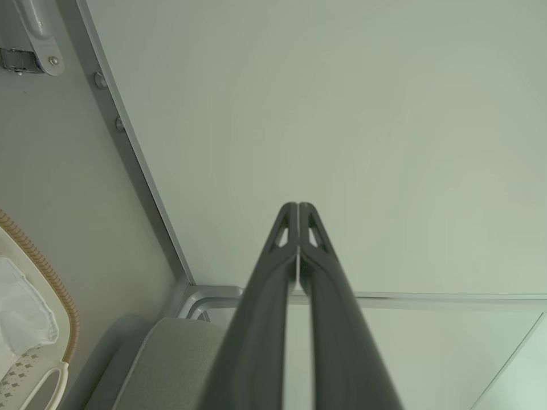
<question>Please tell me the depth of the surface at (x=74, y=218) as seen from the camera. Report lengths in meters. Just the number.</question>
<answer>0.587</answer>
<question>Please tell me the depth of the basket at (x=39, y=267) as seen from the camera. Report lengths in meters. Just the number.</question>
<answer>0.373</answer>
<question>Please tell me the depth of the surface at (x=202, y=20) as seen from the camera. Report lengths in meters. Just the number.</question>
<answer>0.487</answer>
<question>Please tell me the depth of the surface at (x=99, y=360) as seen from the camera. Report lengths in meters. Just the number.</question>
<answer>0.650</answer>
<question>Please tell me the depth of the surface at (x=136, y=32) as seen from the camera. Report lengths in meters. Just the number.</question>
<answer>0.516</answer>
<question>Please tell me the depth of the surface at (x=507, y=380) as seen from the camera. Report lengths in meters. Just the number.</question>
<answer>1.077</answer>
